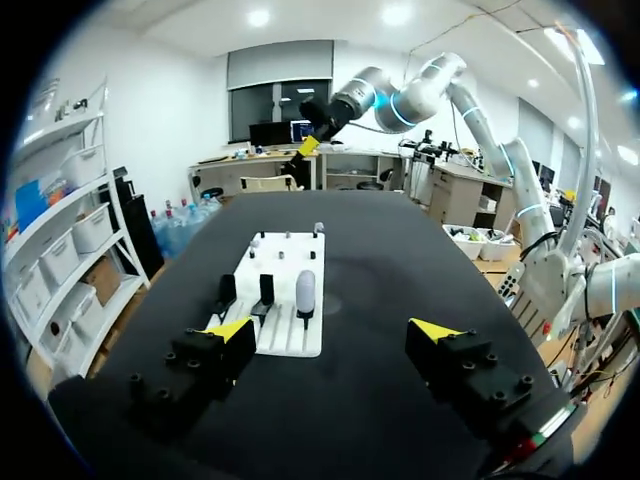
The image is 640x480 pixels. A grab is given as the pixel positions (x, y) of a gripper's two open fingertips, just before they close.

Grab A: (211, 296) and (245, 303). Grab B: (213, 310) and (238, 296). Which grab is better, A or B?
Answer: A

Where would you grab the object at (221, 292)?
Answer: [[211, 298], [244, 303]]

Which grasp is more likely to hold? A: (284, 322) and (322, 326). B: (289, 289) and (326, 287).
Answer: B

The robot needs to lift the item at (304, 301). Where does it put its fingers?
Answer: [[289, 299], [323, 301]]

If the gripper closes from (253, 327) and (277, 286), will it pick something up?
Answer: Yes

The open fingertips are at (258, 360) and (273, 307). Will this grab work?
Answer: No

